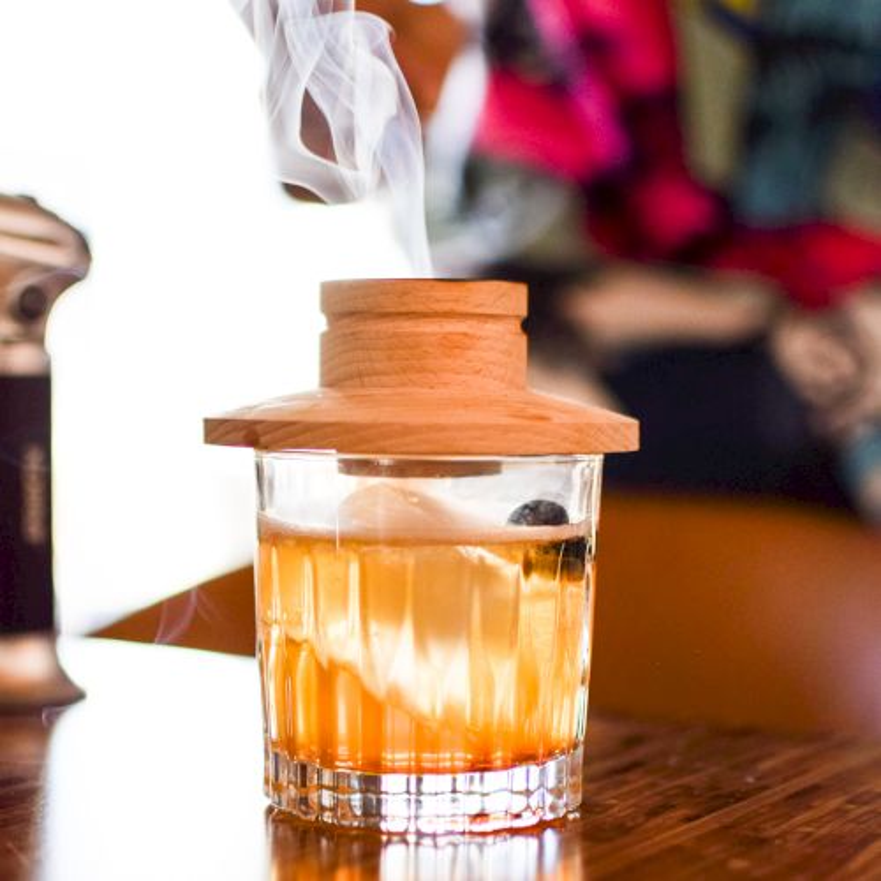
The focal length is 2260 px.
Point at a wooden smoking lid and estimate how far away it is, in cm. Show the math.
Position in the image: (423, 381)
Edges: (208, 420), (635, 420)
Size in the image = 635 - 208 = 427 px
Real size: about 10.2 cm
Depth = focal length * real size / size in the image = 2260 * 10.2 / 427 = 54.0 cm
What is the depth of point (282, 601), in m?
0.56
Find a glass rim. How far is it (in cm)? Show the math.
Position in the image: (423, 457)
Edges: (254, 453), (599, 457)
Size in the image = sqrt((599 - 254)^2 + (457 - 453)^2) = 345 px
Real size: about 8.3 cm
Depth = focal length * real size / size in the image = 2260 * 8.3 / 345 = 54.4 cm
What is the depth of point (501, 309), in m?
0.55
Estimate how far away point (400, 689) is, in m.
0.54
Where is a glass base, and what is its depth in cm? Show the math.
Position in the image: (429, 797)
Edges: (266, 793), (580, 797)
Size in the image = sqrt((580 - 266)^2 + (797 - 793)^2) = 314 px
Real size: about 7.5 cm
Depth = focal length * real size / size in the image = 2260 * 7.5 / 314 = 54.0 cm
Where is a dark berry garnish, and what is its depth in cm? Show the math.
Position in the image: (540, 515)
Edges: (508, 518), (568, 515)
Size in the image = sqrt((568 - 508)^2 + (518 - 515)^2) = 60 px
Real size: about 1.4 cm
Depth = focal length * real size / size in the image = 2260 * 1.4 / 60 = 52.7 cm
